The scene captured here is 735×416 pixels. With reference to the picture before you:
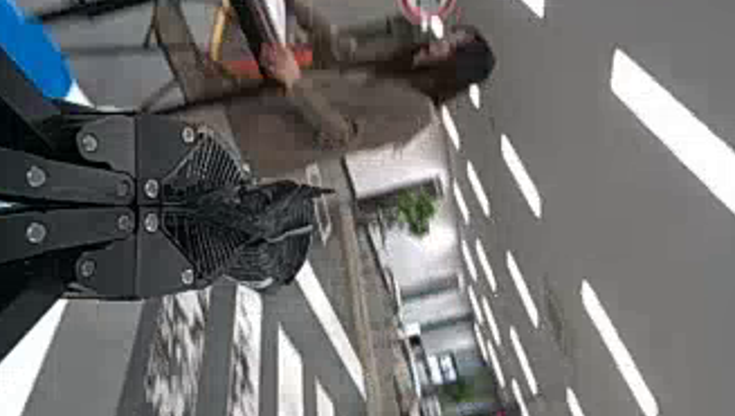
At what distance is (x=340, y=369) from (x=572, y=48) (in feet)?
13.313

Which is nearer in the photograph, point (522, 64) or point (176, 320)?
point (176, 320)

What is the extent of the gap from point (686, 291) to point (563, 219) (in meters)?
1.768

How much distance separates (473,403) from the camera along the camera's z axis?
8.129m

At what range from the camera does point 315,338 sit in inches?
192.19

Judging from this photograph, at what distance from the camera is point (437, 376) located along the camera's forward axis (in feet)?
27.281

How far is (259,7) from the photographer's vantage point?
127.8 cm

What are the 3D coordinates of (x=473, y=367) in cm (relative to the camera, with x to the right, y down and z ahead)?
(181.3, 273.4, 826.3)

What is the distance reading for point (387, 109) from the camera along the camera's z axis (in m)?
1.473

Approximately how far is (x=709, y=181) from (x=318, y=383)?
3.509 metres

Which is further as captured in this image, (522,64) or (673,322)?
(522,64)

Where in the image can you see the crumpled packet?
(279,237)

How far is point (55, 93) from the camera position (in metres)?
0.588

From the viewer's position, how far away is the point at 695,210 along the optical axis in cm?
260.3

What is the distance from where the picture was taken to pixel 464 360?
830.1 cm

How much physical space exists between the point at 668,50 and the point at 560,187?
205.3 centimetres

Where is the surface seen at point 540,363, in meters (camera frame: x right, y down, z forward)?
(2.183, 1.958, 6.023)
